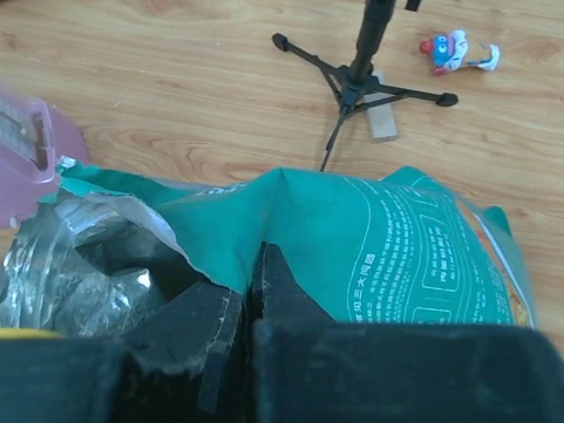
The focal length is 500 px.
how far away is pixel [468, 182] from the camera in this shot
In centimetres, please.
Around 49.5 centimeters.
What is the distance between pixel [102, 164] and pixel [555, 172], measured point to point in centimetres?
~44.8 centimeters
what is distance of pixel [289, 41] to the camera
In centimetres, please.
Pixel [289, 41] sits about 52.8 centimeters away.
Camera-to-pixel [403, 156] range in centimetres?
About 50.0 centimeters from the camera.
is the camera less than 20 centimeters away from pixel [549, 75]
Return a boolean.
False
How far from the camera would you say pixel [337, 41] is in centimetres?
I'd estimate 53.7 centimeters.
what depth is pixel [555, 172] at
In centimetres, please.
Looks like 50.0 centimeters.
